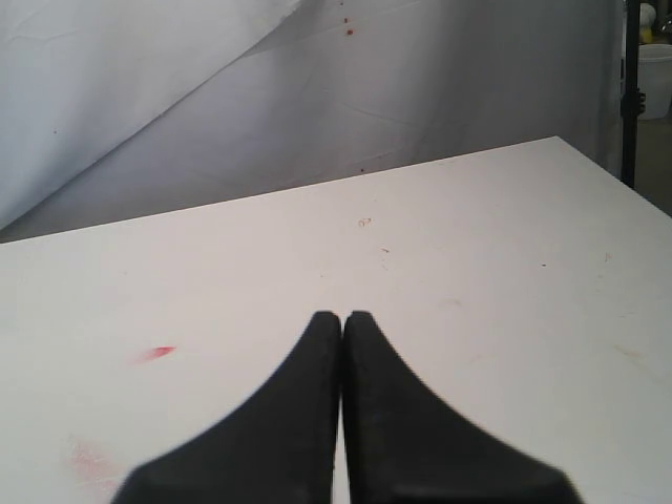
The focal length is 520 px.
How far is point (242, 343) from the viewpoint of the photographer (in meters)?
0.454

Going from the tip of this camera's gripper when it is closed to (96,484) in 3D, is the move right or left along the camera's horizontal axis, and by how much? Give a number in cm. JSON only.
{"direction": "left", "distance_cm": 16.3}

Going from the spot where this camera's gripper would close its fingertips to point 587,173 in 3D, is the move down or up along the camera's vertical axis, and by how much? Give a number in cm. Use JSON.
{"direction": "up", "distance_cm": 10.1}

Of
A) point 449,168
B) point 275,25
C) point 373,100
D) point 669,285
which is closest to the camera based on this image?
point 669,285

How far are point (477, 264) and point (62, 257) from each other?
1.641 feet

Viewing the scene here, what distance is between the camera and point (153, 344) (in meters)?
0.472

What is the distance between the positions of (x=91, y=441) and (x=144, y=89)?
2.215 feet

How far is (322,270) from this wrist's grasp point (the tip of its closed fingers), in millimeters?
411

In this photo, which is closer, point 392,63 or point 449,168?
point 449,168

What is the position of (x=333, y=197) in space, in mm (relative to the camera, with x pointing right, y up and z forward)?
(-2, 43, 671)

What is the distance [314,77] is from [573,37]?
1.508 ft

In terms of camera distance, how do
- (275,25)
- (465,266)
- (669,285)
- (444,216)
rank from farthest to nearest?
(275,25) → (444,216) → (465,266) → (669,285)

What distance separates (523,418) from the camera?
13.53 inches

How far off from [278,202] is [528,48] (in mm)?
558

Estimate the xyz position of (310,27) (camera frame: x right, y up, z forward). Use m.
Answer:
(-0.042, 0.346, 0.887)

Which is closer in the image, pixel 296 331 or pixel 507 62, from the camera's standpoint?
pixel 296 331

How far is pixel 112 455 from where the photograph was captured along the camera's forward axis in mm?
373

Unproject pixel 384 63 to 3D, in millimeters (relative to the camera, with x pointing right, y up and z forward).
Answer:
(89, 298, 925)

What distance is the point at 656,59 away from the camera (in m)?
2.459

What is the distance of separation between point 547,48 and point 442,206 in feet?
1.646

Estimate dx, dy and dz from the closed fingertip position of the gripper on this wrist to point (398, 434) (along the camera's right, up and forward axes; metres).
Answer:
(0.007, 0.007, -0.053)

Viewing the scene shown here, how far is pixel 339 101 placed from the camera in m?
0.951

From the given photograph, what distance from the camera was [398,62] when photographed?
92.6cm

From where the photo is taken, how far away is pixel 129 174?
3.245 ft

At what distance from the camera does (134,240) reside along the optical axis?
658 mm

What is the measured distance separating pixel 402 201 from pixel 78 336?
380 millimetres

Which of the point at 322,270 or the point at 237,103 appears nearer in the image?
the point at 322,270
